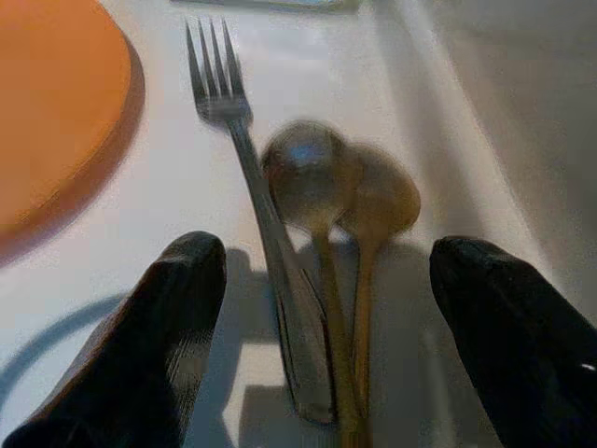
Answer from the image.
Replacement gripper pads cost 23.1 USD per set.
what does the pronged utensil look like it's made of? shiny metal
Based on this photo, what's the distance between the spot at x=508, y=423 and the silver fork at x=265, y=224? 92 millimeters
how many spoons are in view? There are two spoons.
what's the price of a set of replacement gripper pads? A set costs 23.1 USD.
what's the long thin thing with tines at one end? a fork
